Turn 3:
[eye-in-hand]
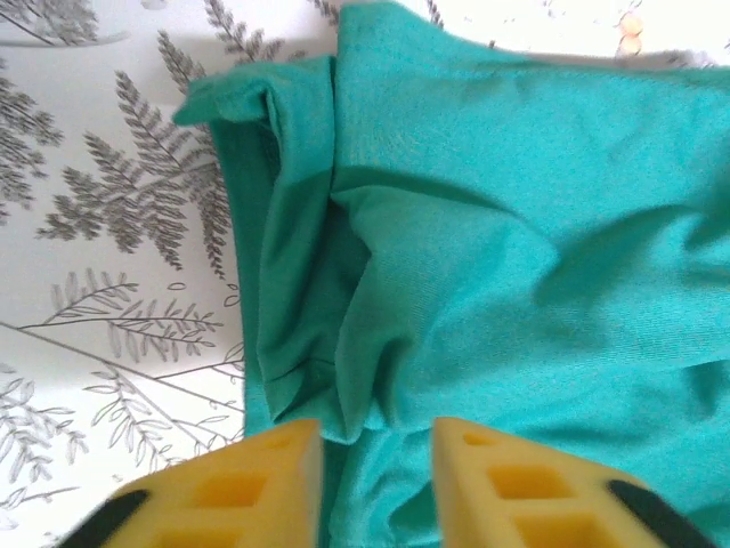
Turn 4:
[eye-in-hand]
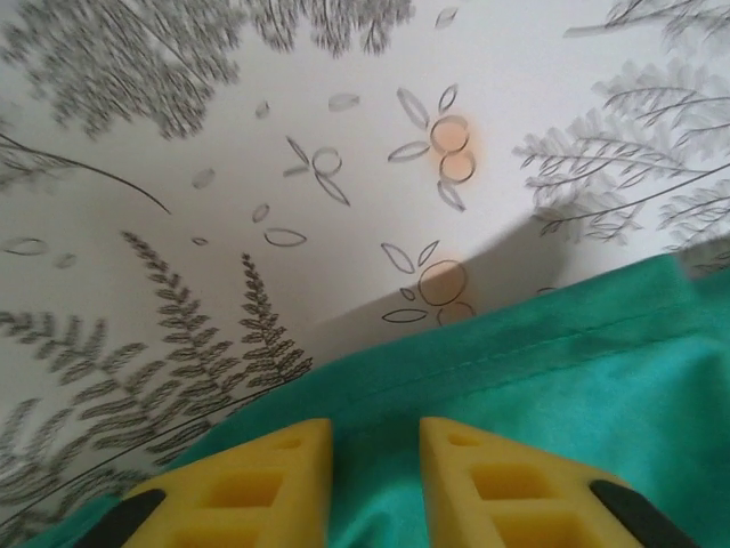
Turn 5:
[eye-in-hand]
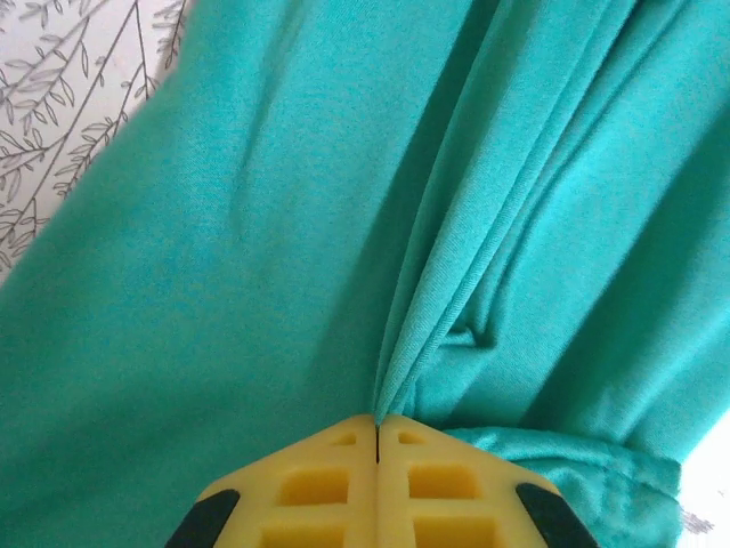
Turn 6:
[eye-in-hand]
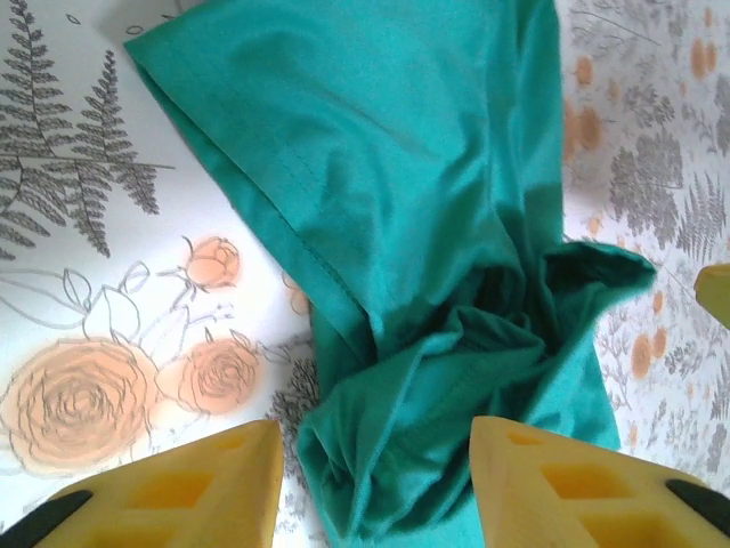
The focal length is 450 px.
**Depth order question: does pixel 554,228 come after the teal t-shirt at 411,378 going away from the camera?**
yep

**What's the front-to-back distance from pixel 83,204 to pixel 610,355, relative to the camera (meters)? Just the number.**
0.215

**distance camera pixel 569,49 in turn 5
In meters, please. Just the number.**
0.112

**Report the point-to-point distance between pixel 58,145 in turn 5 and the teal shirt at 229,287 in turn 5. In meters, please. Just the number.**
0.064

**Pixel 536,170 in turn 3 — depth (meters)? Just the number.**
0.141

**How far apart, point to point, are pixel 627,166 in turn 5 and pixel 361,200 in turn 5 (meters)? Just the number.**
0.075

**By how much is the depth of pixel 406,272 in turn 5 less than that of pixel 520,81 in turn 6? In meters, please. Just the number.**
0.126

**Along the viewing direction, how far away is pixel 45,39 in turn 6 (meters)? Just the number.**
0.124

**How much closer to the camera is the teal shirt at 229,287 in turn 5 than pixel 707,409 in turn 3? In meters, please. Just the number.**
0.032

